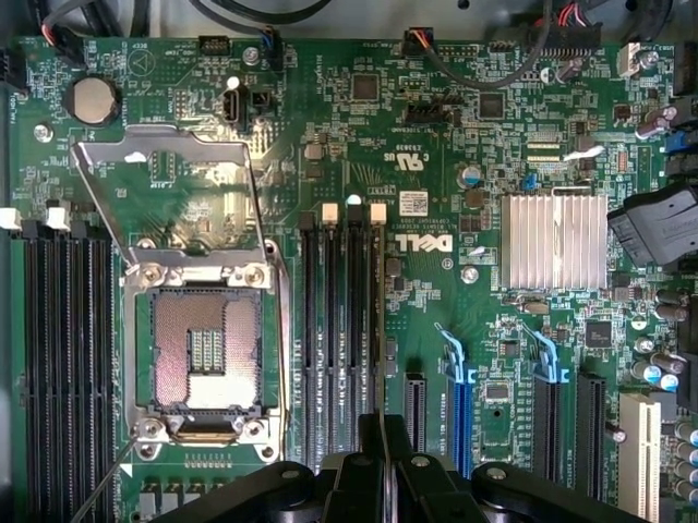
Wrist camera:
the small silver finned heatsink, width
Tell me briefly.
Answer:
Maybe 45 mm.
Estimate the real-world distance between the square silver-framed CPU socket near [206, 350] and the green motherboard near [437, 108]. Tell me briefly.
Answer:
Just about 154 mm.
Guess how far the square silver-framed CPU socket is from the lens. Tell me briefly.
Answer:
Looks like 199 mm.
